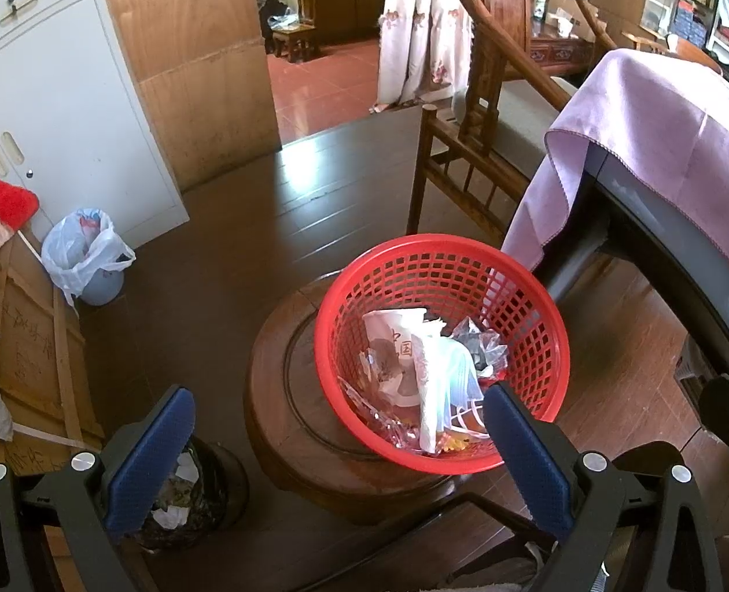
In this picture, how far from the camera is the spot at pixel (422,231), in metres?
The spot at pixel (422,231) sits about 1.072 metres away.
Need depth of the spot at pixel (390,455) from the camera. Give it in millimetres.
Somewhere near 210 millimetres.
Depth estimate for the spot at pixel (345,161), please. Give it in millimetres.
Maybe 1350 millimetres.
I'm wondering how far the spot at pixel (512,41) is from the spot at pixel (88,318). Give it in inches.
Looks like 51.6 inches.
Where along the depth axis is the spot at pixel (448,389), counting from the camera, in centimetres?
It's about 27.2 centimetres away.
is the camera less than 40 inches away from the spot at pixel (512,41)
yes
